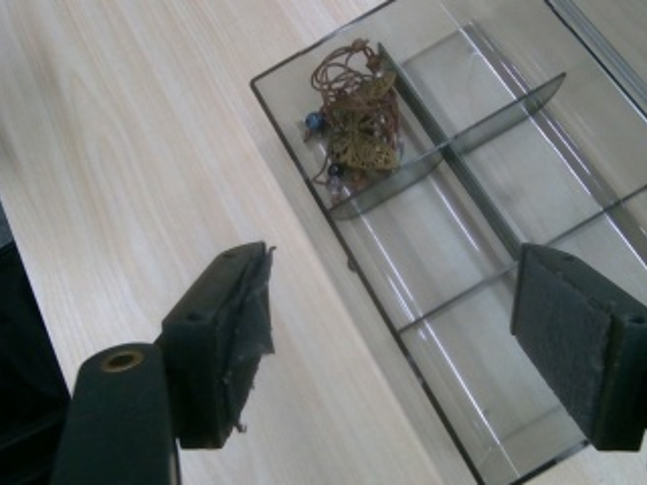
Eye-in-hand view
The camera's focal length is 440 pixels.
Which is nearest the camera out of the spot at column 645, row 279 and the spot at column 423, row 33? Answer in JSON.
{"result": "spot at column 645, row 279"}
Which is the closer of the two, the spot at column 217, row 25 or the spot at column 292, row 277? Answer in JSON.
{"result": "spot at column 292, row 277"}
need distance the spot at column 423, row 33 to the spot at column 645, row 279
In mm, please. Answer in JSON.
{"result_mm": 159}
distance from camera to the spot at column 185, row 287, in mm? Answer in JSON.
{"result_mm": 223}
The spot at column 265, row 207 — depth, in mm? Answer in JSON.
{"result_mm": 223}
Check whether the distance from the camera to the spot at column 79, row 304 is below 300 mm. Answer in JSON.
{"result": true}
